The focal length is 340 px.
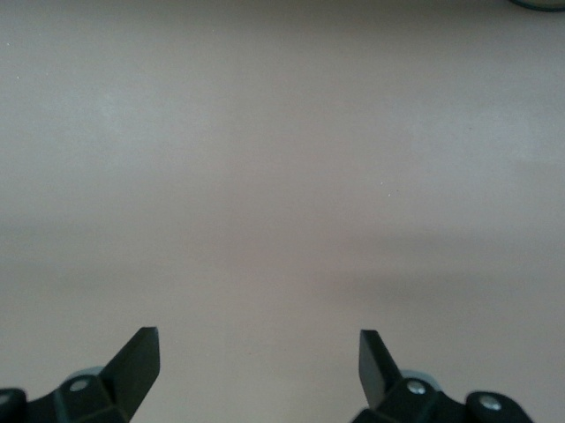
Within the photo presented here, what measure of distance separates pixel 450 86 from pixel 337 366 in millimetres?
493

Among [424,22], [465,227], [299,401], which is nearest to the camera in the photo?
[424,22]

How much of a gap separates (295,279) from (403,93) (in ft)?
1.124

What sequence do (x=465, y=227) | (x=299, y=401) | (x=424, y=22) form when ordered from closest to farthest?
(x=424, y=22), (x=465, y=227), (x=299, y=401)

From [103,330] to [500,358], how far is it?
2.232ft

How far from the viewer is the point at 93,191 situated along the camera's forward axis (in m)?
0.544

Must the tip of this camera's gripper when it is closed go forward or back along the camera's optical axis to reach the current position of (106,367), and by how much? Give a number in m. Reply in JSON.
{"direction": "back", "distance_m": 0.048}

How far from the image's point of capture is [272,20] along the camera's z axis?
512 millimetres

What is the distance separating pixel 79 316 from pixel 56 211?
18.0 cm

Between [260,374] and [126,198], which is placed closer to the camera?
[126,198]

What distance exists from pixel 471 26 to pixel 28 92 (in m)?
0.689

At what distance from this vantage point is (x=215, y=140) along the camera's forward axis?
1.759ft

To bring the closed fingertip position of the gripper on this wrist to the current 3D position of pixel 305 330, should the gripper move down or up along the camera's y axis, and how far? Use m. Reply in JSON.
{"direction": "down", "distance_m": 0.138}

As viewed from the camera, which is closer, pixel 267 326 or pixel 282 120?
pixel 282 120

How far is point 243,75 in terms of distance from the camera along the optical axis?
1.717 feet

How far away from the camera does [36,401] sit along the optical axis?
107mm

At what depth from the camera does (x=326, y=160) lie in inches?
21.32

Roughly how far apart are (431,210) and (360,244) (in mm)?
127

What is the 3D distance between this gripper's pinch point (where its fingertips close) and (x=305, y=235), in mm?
396

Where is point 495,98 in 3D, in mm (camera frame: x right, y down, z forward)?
(330, -180, 530)

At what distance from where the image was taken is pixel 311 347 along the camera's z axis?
0.579 metres

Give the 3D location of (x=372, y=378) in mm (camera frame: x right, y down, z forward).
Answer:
(33, 61, 125)

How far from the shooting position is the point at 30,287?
56.3cm

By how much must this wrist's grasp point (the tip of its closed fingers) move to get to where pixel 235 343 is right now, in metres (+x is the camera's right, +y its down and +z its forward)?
(-0.073, 0.162, 0.415)

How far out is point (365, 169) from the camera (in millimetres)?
543

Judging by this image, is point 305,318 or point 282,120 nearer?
point 282,120

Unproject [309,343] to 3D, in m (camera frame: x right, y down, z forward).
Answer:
(0.042, 0.222, 0.578)
